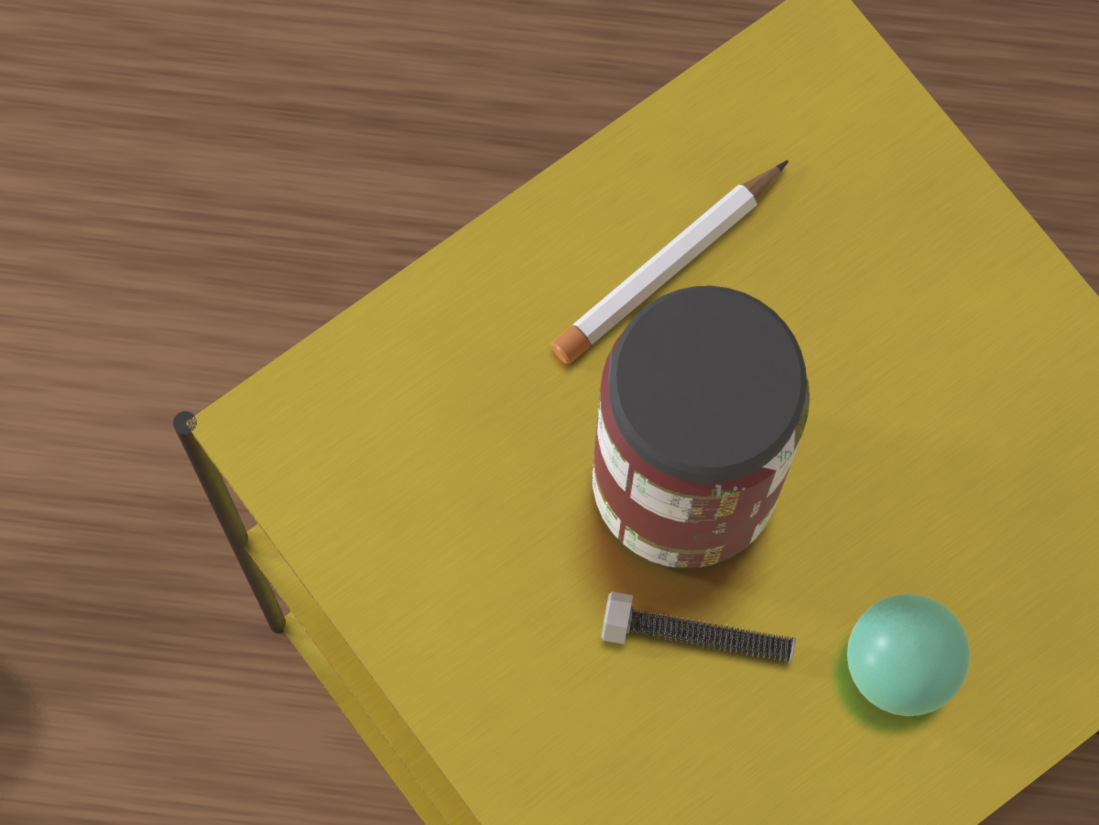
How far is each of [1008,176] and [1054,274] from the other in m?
0.442

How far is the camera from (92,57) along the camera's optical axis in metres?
1.476

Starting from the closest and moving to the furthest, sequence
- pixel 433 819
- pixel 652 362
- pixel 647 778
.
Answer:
pixel 652 362 → pixel 647 778 → pixel 433 819

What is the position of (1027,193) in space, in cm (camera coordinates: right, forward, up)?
(25.3, 146.0, 11.6)

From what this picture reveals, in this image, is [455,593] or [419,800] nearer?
[455,593]

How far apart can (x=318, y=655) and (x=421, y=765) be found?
0.219m

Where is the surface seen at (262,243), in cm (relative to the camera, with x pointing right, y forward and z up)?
(-15.1, 144.9, 8.9)

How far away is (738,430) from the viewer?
0.872 metres

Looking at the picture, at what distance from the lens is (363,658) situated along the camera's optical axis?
3.249 feet

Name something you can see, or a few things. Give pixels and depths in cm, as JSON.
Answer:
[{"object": "jar", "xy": [698, 425], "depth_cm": 87.2}, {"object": "pencil", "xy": [662, 266], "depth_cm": 102.0}]

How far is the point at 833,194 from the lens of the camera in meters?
1.038

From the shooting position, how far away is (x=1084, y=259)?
1.451 meters

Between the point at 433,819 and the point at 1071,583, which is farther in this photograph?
the point at 433,819

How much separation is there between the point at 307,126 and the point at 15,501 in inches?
9.88

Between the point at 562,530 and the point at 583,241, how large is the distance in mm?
111

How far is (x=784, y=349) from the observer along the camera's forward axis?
34.60 inches

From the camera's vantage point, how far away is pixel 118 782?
4.511 feet

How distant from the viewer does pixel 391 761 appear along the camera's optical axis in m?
1.370
